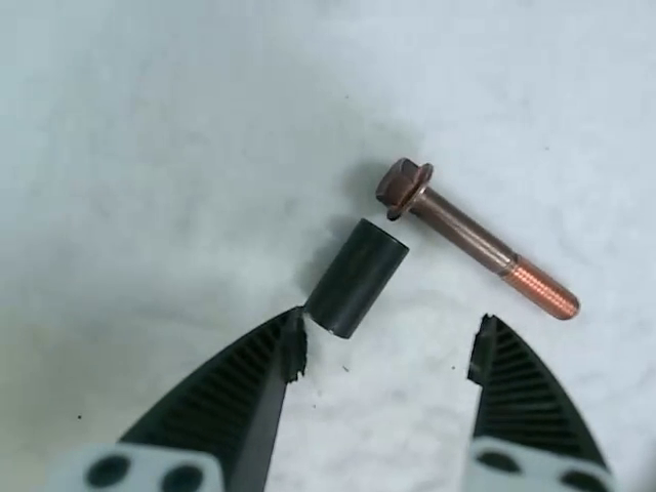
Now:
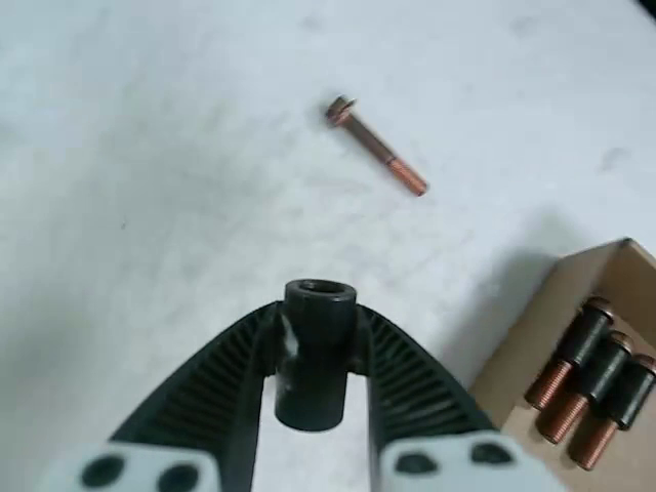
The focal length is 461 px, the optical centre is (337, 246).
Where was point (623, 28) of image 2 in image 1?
out of view
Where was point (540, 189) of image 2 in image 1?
out of view
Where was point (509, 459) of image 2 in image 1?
on the gripper
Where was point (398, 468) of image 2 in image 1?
on the gripper
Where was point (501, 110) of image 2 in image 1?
out of view
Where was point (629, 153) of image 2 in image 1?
out of view
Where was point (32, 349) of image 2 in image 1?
out of view
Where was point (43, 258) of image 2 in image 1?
out of view
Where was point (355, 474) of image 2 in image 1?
out of view
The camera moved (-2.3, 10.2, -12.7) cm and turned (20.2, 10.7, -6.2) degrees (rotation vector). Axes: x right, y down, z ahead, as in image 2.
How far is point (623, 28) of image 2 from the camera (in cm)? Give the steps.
In image 1: out of view, so can't triangulate
Estimated depth ~ 31.7 cm
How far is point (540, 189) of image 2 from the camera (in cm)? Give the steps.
In image 1: out of view, so can't triangulate
Estimated depth ~ 27.8 cm
